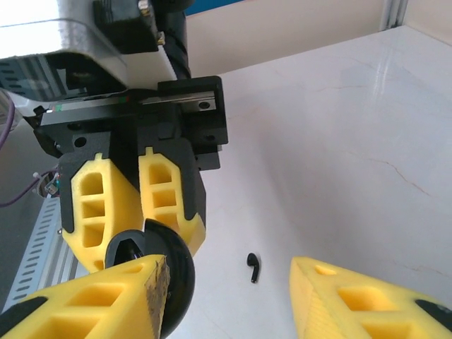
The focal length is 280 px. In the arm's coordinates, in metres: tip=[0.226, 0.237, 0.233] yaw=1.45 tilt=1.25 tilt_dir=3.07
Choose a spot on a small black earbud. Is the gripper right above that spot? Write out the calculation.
Small black earbud: pixel (251, 260)
Spot straight below the gripper: below the picture
Offset right in the picture ≈ -0.007 m
Offset up in the picture ≈ 0.109 m
Picture right, in the arm's axes = (cos(yaw), sin(yaw)) = (cos(1.45), sin(1.45)) = (0.121, 0.993)
Picture up, in the arm's axes = (-sin(yaw), cos(yaw)) = (-0.993, 0.121)
Move = offset right × picture right + offset up × picture up = -0.007 × (0.121, 0.993) + 0.109 × (-0.993, 0.121) = (-0.109, 0.006) m
Goal = tip + move = (0.226, 0.237) + (-0.109, 0.006) = (0.117, 0.243) m
Distance to move = √((-0.109)² + 0.006²) = 0.109 m
Lined up (within 0.02 m)? 0.109 ≥ 0.02, so no
